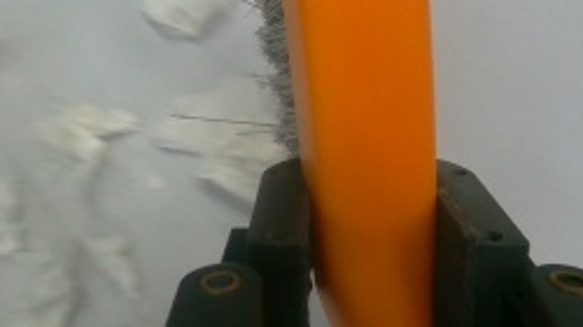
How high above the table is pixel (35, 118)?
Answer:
0.000 m.
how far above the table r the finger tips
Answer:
0.077 m.
